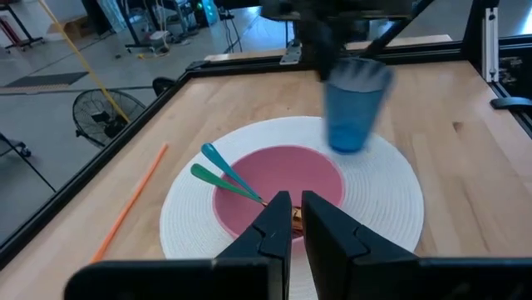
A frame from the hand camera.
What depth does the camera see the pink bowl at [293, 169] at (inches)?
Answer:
I'd say 14.0in.
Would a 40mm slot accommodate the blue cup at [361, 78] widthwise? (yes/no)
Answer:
No
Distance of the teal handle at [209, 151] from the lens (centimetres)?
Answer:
33.6cm or so.
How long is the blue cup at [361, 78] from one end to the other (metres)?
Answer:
Looks like 0.130m.
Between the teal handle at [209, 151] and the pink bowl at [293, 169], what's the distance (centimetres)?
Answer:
Roughly 11.0cm in a straight line.
